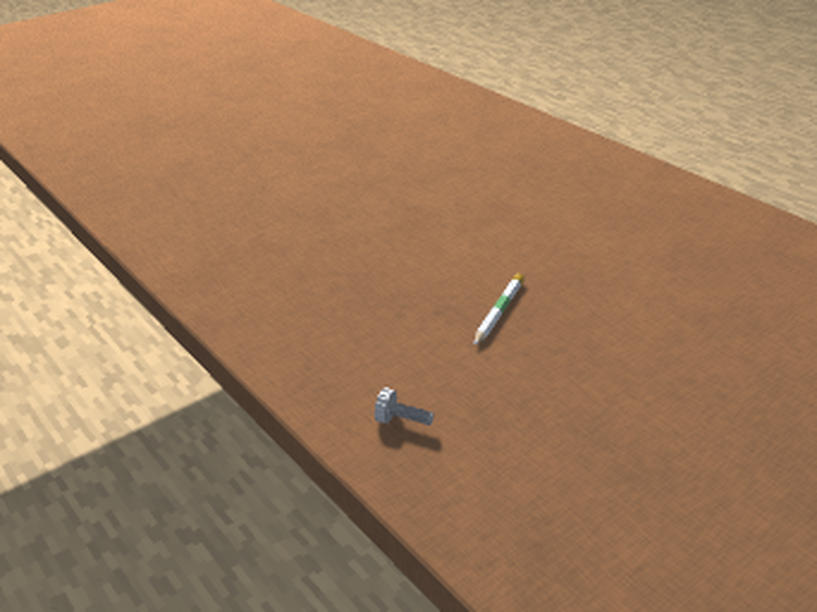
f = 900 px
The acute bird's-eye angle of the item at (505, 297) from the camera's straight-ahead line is 25°.
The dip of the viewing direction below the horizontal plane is 36°.
